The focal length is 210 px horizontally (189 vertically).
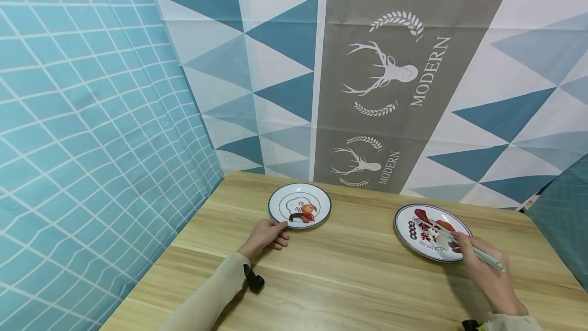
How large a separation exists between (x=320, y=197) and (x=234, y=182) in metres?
0.33

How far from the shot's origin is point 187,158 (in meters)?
0.65

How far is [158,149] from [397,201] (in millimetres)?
728

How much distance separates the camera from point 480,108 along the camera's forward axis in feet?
1.57

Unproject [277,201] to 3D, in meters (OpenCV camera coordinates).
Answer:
(-0.069, 0.131, 0.699)

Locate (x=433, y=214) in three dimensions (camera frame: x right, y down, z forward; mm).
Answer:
(395, 160, 624)

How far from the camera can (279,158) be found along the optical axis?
0.75 m

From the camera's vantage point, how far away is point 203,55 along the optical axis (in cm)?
53.3

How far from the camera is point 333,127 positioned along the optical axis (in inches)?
23.70

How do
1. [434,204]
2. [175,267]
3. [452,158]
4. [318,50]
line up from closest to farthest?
[318,50]
[175,267]
[452,158]
[434,204]

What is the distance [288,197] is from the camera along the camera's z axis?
0.71 meters

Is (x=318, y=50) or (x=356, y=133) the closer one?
(x=318, y=50)

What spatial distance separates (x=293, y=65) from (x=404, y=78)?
0.832 ft

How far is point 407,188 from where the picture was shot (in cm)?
69.8

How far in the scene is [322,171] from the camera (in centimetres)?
74.2

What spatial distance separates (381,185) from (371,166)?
0.329 ft

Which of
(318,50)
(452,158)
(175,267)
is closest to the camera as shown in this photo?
(318,50)

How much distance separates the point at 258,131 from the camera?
26.87 inches

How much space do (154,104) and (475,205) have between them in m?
0.98

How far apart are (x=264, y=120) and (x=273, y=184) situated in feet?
0.85

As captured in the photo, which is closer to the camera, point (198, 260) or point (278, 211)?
point (198, 260)

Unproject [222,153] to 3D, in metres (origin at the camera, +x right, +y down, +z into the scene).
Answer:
(-0.275, -0.046, 0.766)

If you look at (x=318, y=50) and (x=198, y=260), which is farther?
(x=198, y=260)
